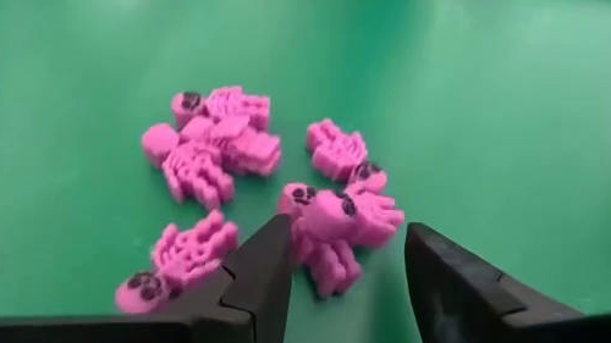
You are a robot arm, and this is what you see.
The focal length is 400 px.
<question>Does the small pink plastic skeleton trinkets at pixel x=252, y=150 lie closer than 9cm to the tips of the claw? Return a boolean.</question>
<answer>True</answer>
